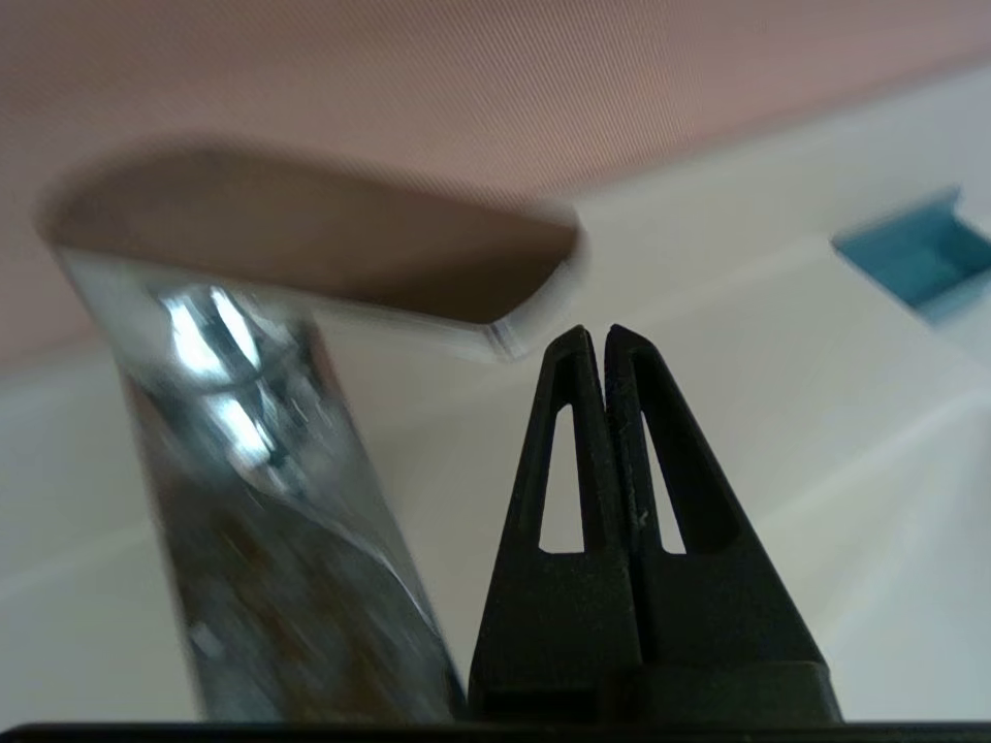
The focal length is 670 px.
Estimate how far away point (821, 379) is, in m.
0.311
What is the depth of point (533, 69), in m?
0.250
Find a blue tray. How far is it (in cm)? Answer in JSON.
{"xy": [921, 254], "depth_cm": 41.7}
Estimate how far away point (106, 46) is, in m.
0.182
